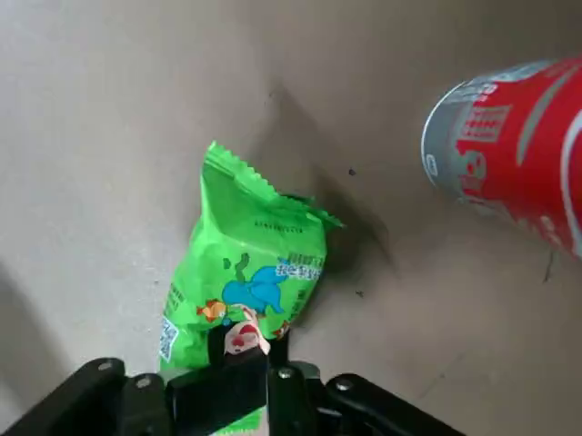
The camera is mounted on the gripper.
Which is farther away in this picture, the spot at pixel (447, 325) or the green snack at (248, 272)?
The spot at pixel (447, 325).
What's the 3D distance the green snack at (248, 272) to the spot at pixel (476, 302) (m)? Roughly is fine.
The distance is about 0.11 m.
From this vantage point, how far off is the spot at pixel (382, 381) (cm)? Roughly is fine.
It's about 18 cm away.
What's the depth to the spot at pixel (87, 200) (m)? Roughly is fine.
The camera is 0.16 m from the spot at pixel (87, 200).
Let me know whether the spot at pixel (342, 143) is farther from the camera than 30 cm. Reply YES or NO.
NO
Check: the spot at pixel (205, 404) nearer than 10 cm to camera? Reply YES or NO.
YES
